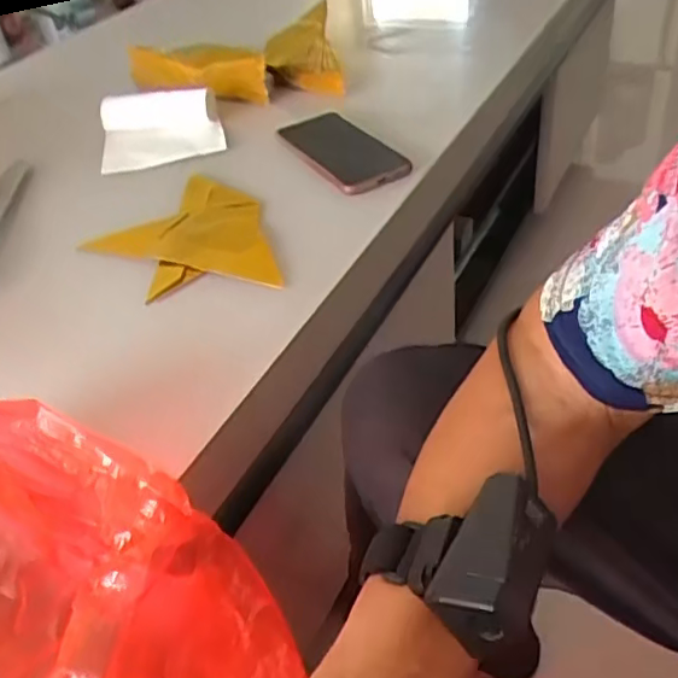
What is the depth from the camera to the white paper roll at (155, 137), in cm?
78.5
